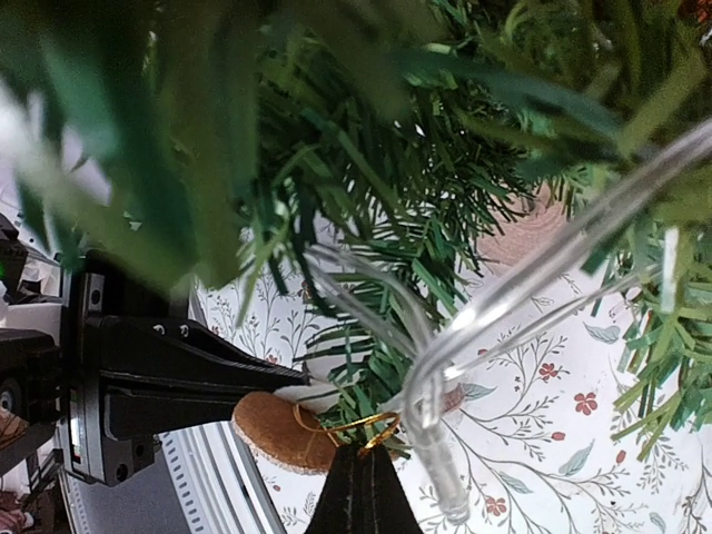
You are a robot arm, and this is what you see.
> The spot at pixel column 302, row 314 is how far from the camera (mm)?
Approximately 347 millimeters
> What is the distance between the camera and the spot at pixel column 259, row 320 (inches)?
Approximately 14.6 inches
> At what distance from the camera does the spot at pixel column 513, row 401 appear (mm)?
Approximately 240 millimeters
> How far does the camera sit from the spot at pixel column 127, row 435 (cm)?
Approximately 11.5 centimeters
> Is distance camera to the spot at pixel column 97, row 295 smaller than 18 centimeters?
Yes
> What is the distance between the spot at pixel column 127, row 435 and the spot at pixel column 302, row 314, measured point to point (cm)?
Approximately 23.5 centimeters
